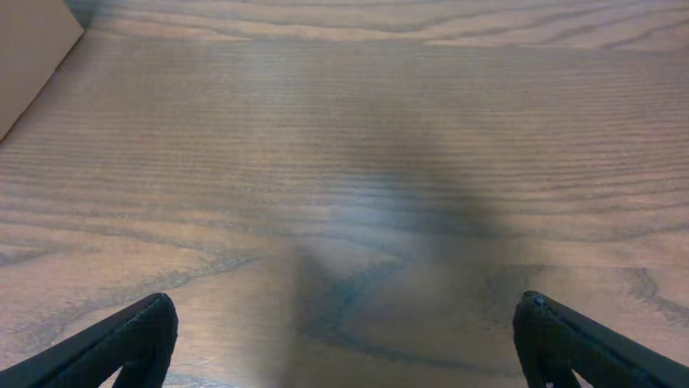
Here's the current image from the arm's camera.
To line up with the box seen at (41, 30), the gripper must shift left.
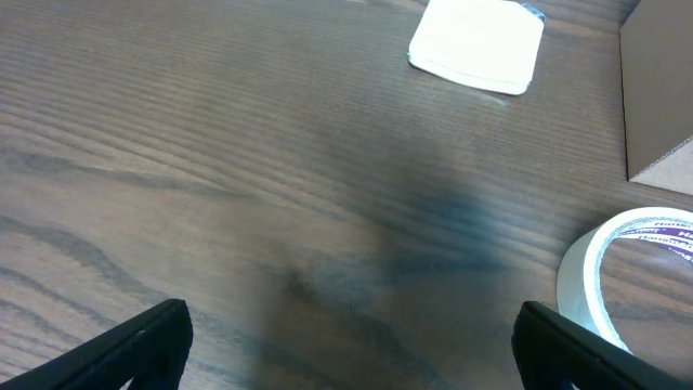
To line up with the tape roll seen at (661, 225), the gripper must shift right.
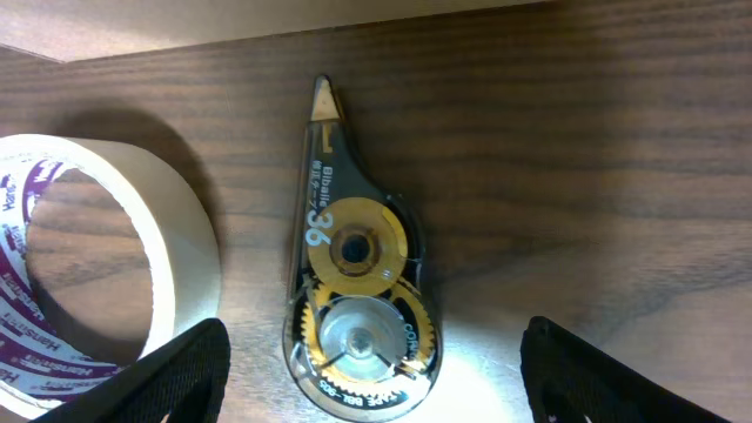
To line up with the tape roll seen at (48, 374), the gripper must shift left.
